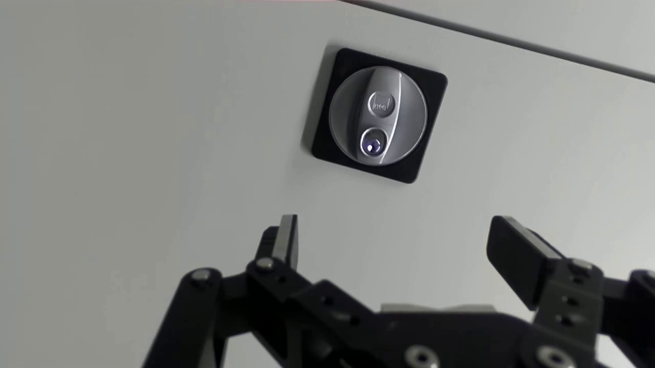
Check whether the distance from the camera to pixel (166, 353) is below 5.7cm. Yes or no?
no
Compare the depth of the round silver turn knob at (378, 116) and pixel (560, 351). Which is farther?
the round silver turn knob at (378, 116)
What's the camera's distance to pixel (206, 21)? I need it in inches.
10.8in
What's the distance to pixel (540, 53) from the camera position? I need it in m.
0.263m
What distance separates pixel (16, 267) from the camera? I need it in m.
0.314m
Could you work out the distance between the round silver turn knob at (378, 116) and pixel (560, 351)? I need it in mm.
207mm
